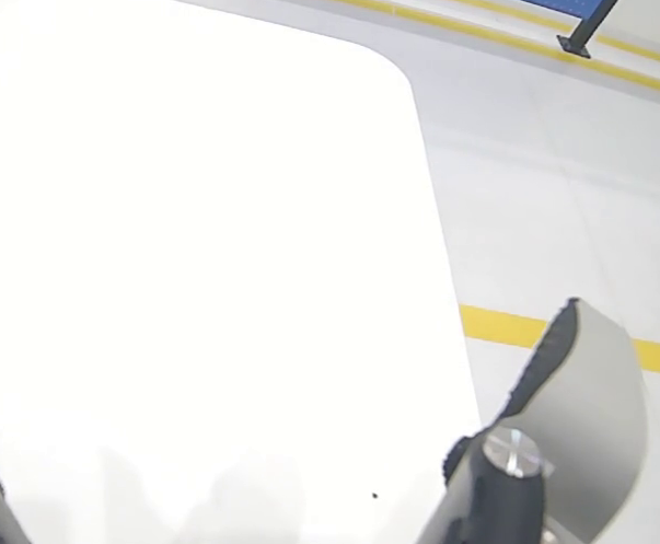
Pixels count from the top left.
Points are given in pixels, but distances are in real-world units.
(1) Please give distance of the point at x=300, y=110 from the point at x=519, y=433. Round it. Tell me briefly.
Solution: I'd say 0.33 meters.
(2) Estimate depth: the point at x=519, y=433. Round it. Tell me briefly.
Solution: It's 0.08 meters away.
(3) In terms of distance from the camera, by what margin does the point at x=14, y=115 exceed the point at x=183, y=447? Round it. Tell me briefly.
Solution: The point at x=14, y=115 is 0.08 meters farther back.
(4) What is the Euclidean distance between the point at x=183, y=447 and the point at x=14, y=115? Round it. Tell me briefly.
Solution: approx 0.23 meters
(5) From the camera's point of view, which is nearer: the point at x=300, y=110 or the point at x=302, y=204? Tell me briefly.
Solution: the point at x=302, y=204
